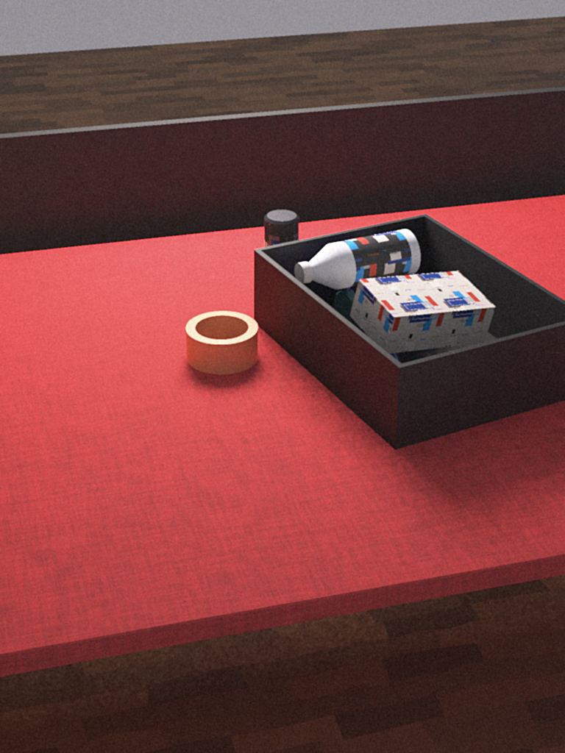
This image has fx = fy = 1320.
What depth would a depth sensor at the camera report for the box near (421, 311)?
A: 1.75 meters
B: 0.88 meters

A

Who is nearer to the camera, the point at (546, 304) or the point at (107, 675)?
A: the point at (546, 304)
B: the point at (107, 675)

A

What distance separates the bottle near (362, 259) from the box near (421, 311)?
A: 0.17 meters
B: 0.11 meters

A

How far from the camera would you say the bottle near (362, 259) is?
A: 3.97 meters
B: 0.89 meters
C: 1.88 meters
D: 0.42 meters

C

